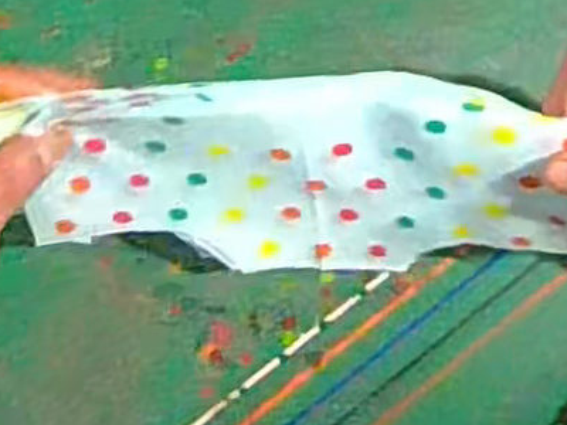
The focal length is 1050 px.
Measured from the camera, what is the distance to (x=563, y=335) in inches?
23.49

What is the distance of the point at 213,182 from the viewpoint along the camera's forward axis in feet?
1.649

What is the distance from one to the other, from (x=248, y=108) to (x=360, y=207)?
0.093 metres

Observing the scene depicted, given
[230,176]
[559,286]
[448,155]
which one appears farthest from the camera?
[559,286]

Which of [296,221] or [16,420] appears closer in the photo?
[296,221]

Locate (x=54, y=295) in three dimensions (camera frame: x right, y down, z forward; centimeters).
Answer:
(-13.1, 4.7, 61.0)

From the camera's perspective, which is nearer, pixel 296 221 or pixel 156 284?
pixel 296 221

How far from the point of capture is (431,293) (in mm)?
592

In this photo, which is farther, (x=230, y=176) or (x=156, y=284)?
(x=156, y=284)

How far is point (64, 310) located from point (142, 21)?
0.180m

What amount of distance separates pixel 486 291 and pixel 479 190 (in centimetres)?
13.6

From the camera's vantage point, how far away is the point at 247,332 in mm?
607

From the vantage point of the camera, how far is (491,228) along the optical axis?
1.616 ft

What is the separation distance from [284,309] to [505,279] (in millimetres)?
127

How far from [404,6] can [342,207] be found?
0.173 meters

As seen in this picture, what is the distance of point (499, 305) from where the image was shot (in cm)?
59.3

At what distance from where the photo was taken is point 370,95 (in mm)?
438

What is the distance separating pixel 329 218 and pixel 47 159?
5.56 inches

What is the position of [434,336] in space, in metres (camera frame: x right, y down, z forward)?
(0.086, 0.071, 0.598)

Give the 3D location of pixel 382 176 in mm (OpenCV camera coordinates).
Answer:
(46, -17, 482)

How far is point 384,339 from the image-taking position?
59.9cm

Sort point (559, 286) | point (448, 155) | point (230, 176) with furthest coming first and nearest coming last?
point (559, 286) → point (230, 176) → point (448, 155)

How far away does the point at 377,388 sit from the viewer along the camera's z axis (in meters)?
0.603
